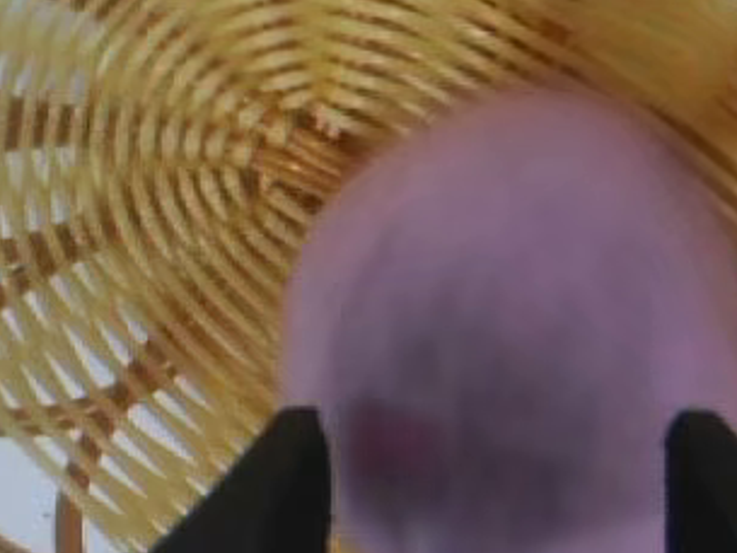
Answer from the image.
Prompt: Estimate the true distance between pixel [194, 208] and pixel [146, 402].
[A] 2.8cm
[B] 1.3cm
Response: [A] 2.8cm

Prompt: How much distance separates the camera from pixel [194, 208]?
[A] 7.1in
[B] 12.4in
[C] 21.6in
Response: [A] 7.1in

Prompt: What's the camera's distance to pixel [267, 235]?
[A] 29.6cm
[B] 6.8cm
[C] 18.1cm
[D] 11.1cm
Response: [C] 18.1cm

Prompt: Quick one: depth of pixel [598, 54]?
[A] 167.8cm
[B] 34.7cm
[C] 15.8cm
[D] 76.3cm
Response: [C] 15.8cm

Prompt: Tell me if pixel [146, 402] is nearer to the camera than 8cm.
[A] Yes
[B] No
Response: [B] No

